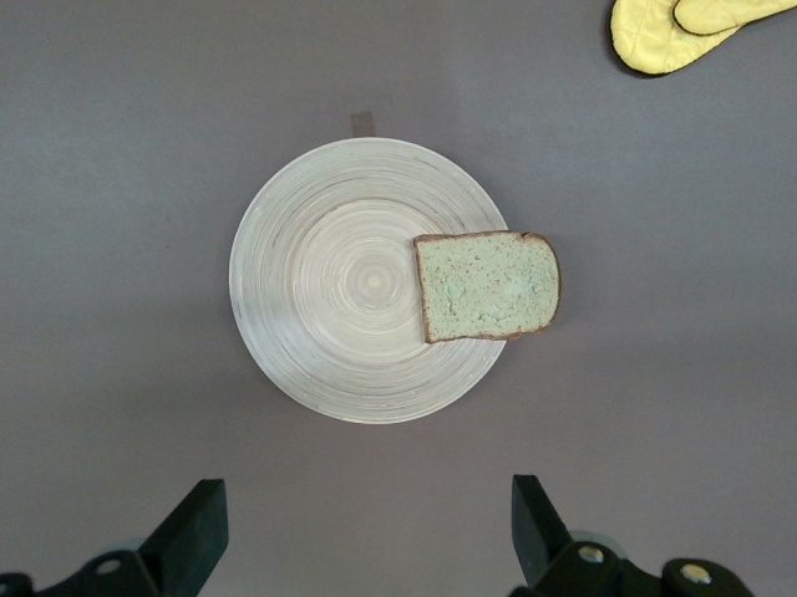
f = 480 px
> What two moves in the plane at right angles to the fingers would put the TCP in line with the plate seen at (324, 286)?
Left 7.6 centimetres, then up 4.9 centimetres
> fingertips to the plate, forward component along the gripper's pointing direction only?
37.4 centimetres
